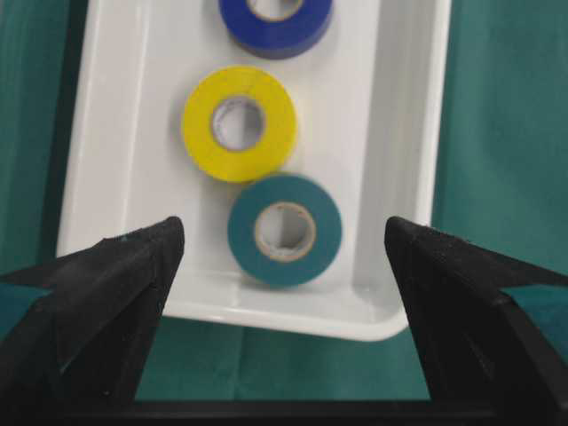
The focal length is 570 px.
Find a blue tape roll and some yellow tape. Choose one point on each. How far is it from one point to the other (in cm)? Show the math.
Blue tape roll: at (282, 39), depth ≈ 36.4 cm
Yellow tape: at (233, 82), depth ≈ 36.5 cm
Offset across the image ≈ 4.2 cm
Depth offset = 36.5 - 36.4 = 0.1 cm
Total distance = √(offset across the image² + depth offset²) = √(4.2² + 0.1²) = 4.2 cm
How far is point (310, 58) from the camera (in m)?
0.383
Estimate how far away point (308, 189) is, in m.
0.341
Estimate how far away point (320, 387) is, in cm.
36.8
